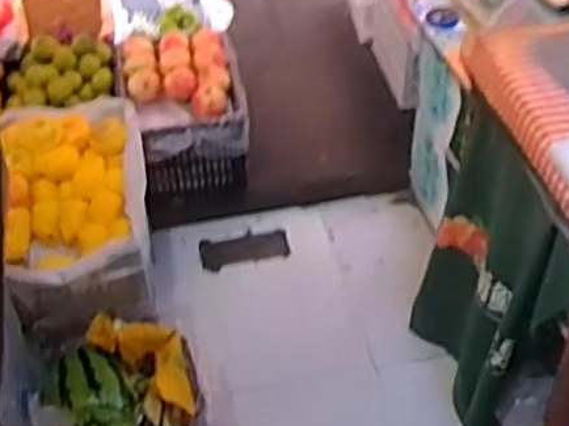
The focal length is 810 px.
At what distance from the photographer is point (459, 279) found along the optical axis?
2020 millimetres

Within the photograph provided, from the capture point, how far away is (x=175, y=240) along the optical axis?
2.461 m

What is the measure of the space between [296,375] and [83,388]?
0.590m

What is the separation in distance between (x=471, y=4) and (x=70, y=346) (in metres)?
1.308

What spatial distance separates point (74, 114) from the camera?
2.123m

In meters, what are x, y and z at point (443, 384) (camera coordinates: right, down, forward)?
(0.384, 0.413, 2.026)

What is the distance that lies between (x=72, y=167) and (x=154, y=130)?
1.138 ft

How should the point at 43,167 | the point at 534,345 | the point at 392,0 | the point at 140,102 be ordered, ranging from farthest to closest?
the point at 392,0 > the point at 140,102 > the point at 43,167 > the point at 534,345

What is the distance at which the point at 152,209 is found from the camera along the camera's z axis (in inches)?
94.42

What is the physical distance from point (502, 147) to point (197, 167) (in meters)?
1.097

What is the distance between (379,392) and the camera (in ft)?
6.684

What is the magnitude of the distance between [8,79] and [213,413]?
1364 millimetres

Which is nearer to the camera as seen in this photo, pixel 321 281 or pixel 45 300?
pixel 45 300

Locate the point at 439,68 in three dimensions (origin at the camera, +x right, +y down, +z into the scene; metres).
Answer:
(0.403, -0.378, 2.116)

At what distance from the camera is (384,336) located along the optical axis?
217.0cm

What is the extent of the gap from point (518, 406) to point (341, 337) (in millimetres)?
595

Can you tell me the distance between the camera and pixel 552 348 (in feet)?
5.091

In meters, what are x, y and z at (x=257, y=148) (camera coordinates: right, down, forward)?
(-0.092, -0.218, 2.724)

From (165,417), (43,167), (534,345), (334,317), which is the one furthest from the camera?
(334,317)

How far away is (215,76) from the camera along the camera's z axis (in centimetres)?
250.4

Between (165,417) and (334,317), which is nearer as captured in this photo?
(165,417)

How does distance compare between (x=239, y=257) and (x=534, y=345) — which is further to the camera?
(x=239, y=257)

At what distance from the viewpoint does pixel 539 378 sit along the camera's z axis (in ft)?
5.254
